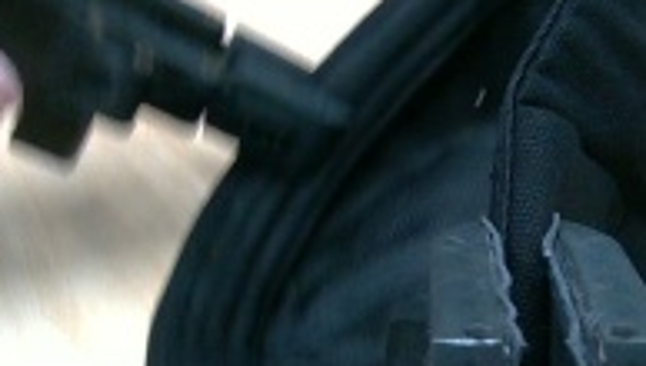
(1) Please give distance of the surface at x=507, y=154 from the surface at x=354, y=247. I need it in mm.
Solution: 108 millimetres
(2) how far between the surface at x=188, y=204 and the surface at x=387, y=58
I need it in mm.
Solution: 90 millimetres
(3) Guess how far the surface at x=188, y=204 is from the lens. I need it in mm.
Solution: 268 millimetres
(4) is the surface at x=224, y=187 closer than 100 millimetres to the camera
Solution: no
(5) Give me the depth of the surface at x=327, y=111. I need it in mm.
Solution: 219 millimetres
